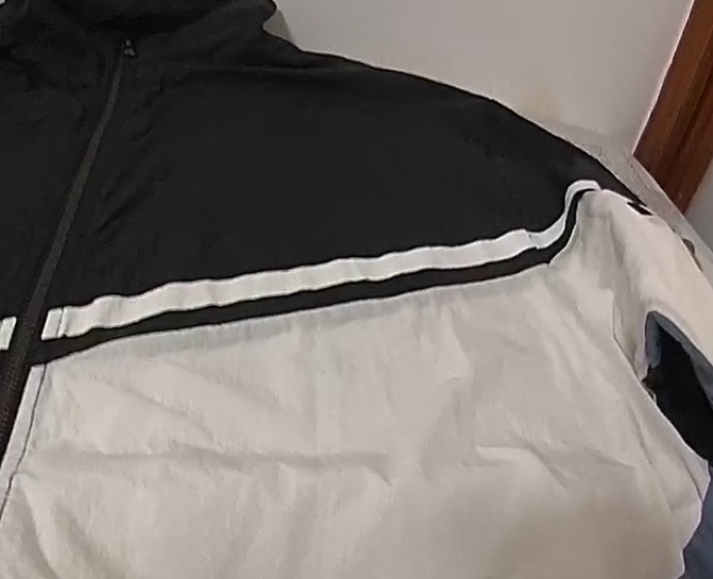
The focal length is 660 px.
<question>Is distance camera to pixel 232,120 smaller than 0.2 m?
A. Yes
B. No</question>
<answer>B</answer>
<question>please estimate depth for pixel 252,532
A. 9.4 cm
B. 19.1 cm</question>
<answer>B</answer>
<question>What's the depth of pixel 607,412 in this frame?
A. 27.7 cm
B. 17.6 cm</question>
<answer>A</answer>
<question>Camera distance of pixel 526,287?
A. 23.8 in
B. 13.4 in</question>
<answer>B</answer>
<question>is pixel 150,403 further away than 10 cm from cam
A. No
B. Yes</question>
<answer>B</answer>
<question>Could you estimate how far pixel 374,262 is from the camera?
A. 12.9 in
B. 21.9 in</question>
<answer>A</answer>
